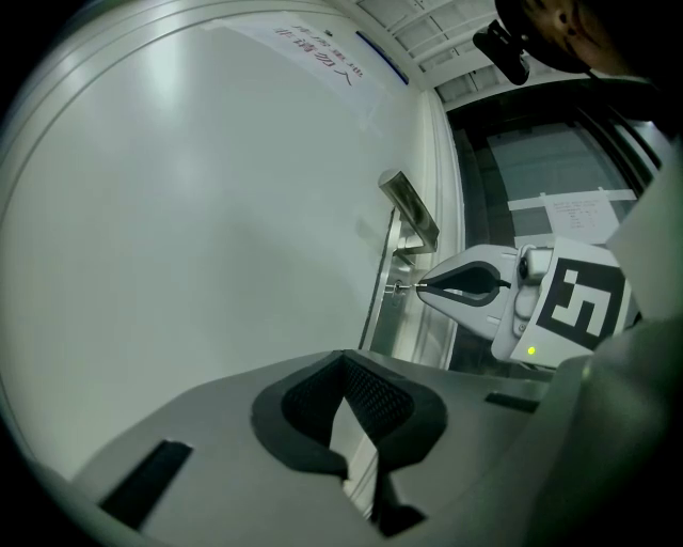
Could you tell me how far apart the lock plate at 386,303 and the point at 352,234 really are? (Unit: meters) Just the number.
0.101

Could you tell me how far apart the point at 296,215 and the point at 265,343 really are? (Unit: meters) Just the number.
0.116

Could you tell me how far apart the point at 241,333 and the point at 477,222 really are? (Unit: meters) Just the number.
0.675

Could you tell me how far apart the point at 289,200 and the point at 253,258 really are? (Unit: meters) Just the number.
0.061

From the camera's viewpoint, is the lock plate at 386,303 closer in than the point at 265,343?
Nope

Has the point at 289,200 got more than 0.2 meters of space between it and the camera?
Nope

is the point at 477,222 behind the point at 253,258 depth-wise
Yep

